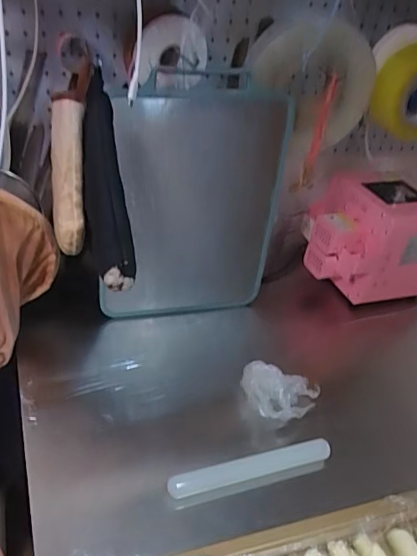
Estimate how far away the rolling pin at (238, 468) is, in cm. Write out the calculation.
Opposite edges: (167, 490), (330, 448)
True span ≈ 21.1 cm
Span in the image = √((330 − 167)² + (490 − 448)²) = 168 px
Focal length ≈ 480 px
Distance from the camera = focal length × true span / span in the image = 480 × 21.1 / 168 = 60.3 cm
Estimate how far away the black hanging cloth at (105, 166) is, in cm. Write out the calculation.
Opposite edges: (93, 70), (127, 288)
True span ≈ 26.8 cm
Span in the image = √((127 − 93)² + (288 − 70)²) = 221 px
Distance from the camera = focal length × true span / span in the image = 480 × 26.8 / 221 = 58.2 cm
